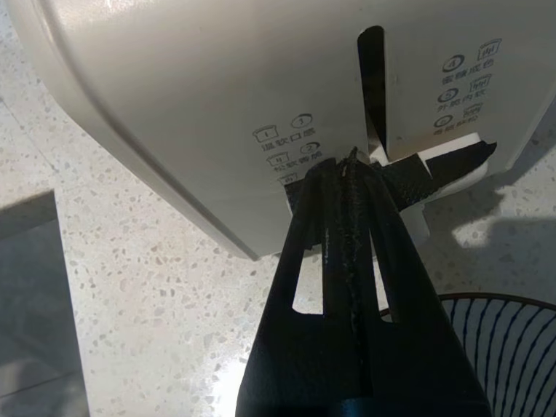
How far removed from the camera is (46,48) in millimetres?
79

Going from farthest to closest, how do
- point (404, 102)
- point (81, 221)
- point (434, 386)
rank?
point (81, 221), point (404, 102), point (434, 386)

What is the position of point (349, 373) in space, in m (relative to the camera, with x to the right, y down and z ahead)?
(0.011, 0.026, 0.075)

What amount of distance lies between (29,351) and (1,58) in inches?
39.65

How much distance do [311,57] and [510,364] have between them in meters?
0.17

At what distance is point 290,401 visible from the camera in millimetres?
71

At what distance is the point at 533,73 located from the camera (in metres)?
0.10

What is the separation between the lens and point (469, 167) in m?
0.12

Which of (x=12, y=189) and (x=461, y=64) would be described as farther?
(x=12, y=189)

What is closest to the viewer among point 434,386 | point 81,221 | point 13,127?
point 434,386

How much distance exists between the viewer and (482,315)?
0.622 ft

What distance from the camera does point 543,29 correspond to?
0.09 m

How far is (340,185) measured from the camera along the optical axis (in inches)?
4.29

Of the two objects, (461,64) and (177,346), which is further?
(177,346)

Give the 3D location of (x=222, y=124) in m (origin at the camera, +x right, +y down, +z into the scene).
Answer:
(-0.011, -0.017, 0.093)

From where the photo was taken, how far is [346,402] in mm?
70

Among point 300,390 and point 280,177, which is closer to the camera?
point 300,390

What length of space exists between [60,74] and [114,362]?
19.0cm

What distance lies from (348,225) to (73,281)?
197 millimetres

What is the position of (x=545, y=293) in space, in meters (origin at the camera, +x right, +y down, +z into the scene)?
(0.121, 0.039, 0.206)

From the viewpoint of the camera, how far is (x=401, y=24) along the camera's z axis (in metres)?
0.08

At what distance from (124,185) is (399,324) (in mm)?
210
